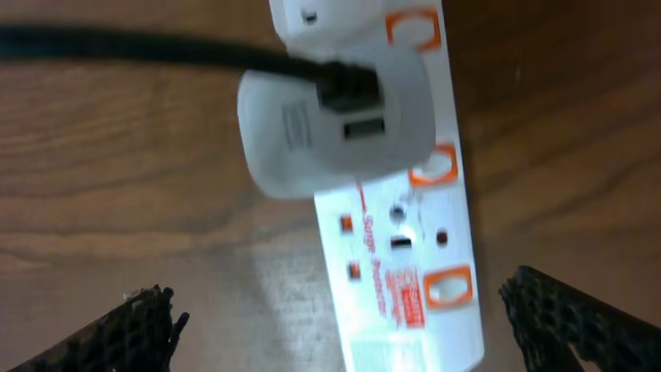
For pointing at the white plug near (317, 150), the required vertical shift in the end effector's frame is up.
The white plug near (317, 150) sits 0.049 m from the gripper's fingertips.
